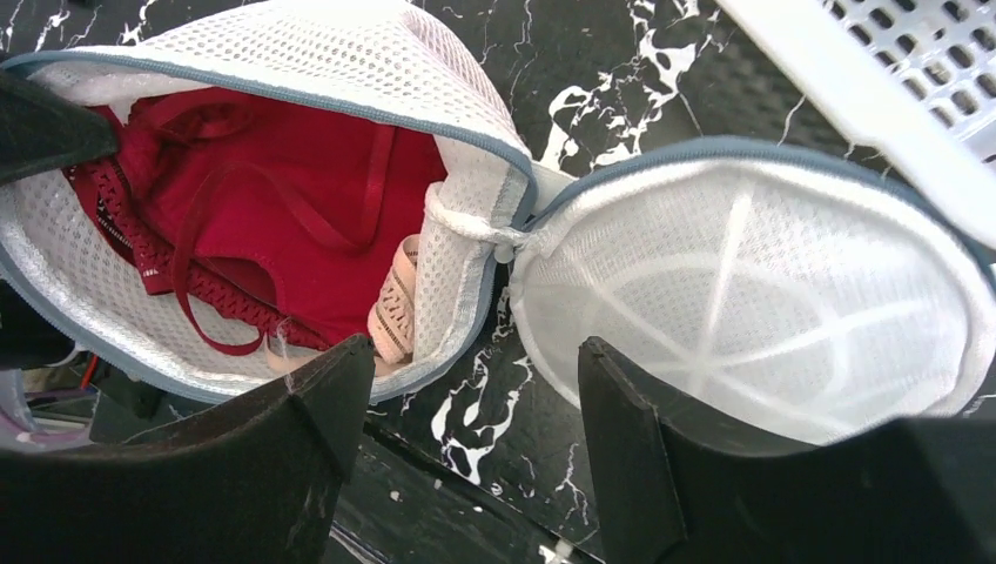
- Is nudging the red bra at column 254, row 199 to the right in the camera frame the way to close the gap between it and the gripper?
A. yes
B. no
- A
- A person stands in front of the camera, facing it. Which of their hands, right or left, is nearer to the laundry bag at column 741, row 253?
A. left
B. right
- A
- In the camera image, if the gripper moves a little to the left, is it moving away from or toward the red bra at column 254, row 199?
A. away from
B. toward
- B
